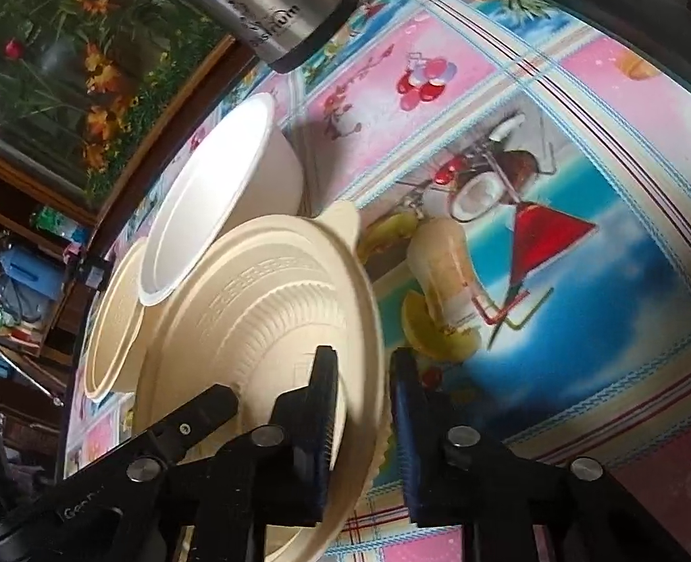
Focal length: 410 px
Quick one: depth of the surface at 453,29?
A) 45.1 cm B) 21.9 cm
B) 21.9 cm
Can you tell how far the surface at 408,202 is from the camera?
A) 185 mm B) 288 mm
A) 185 mm
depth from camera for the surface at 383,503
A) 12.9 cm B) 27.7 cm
A) 12.9 cm
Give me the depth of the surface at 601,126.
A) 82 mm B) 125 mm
B) 125 mm
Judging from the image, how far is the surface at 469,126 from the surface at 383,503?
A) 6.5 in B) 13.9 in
A) 6.5 in
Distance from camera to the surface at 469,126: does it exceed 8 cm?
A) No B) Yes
B) Yes
